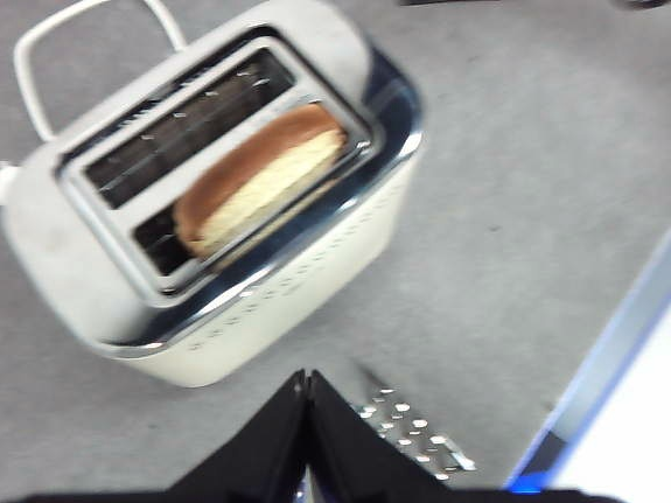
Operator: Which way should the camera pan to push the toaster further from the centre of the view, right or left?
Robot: Right
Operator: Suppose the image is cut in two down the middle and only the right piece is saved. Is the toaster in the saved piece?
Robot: No
